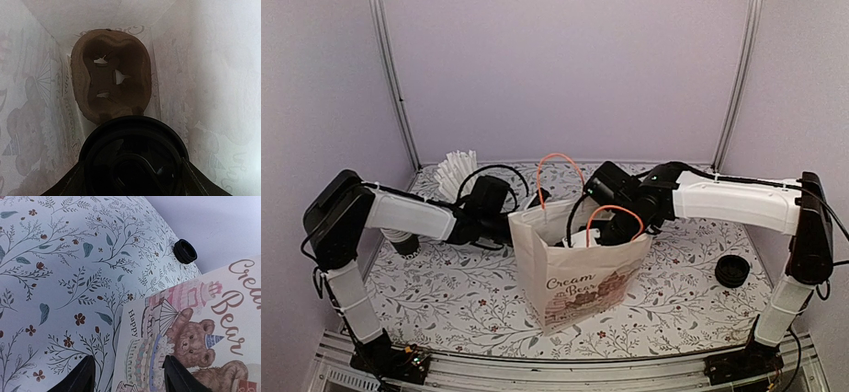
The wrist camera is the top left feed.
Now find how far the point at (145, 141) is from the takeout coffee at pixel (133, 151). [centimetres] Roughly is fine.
1 cm.
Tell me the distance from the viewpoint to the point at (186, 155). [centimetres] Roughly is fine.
9 cm.
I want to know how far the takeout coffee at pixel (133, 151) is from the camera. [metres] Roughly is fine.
0.08 m.
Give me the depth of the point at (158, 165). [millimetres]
82 mm.
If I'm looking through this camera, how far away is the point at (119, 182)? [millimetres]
83 mm.
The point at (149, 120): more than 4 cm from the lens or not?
Yes.
